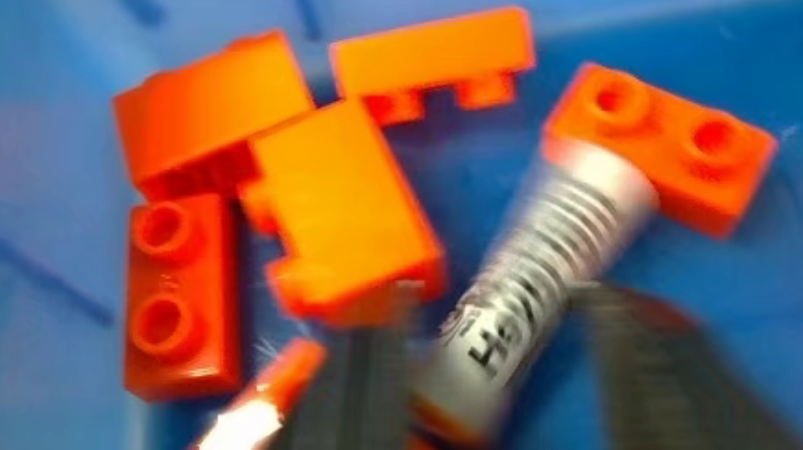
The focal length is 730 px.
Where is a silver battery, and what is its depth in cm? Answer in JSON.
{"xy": [523, 301], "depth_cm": 11.0}
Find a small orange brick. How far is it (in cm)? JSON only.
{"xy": [656, 144], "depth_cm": 12.1}
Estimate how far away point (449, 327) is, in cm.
11.1
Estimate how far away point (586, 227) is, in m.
0.115
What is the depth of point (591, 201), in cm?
11.6
